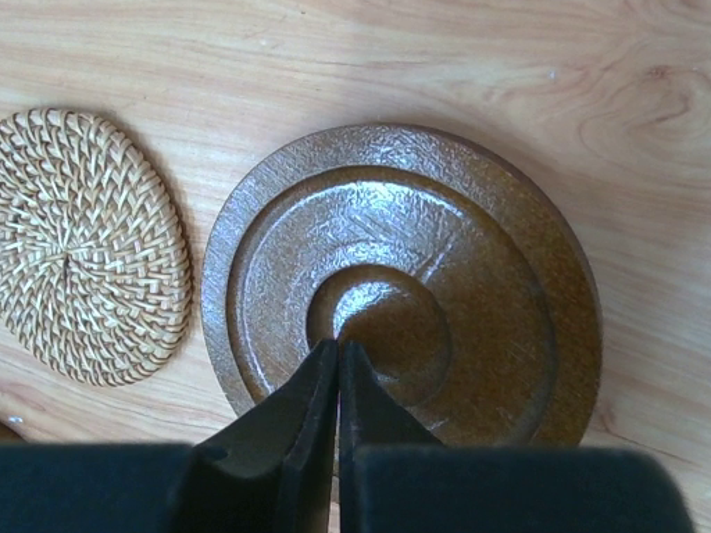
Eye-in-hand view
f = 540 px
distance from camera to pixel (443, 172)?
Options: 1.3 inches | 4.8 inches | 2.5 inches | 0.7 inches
4.8 inches
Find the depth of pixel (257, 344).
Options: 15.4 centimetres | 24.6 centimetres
15.4 centimetres
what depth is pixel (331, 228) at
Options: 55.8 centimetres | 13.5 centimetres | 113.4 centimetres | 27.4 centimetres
13.5 centimetres
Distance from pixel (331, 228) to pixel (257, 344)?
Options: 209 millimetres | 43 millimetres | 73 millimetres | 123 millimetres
43 millimetres
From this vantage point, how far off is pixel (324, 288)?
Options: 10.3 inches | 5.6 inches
5.6 inches
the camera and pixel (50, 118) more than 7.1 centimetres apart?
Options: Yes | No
Yes
